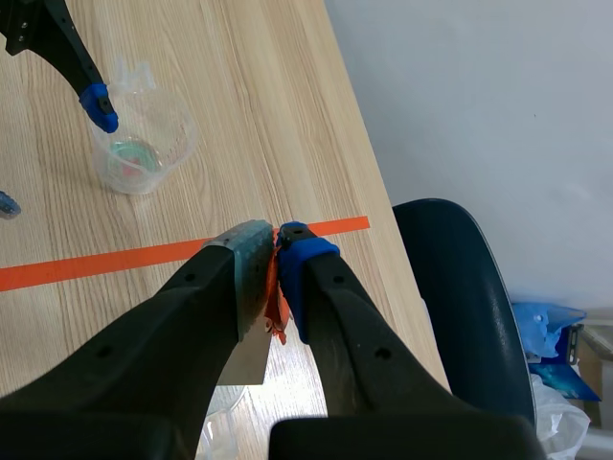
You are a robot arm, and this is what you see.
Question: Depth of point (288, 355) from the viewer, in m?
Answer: 0.448 m

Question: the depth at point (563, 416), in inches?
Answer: 63.3 in

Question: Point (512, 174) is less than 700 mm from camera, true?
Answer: no

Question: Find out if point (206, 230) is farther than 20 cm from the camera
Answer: yes

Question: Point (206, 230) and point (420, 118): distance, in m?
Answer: 0.828 m

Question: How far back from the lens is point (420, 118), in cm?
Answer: 106.7 cm

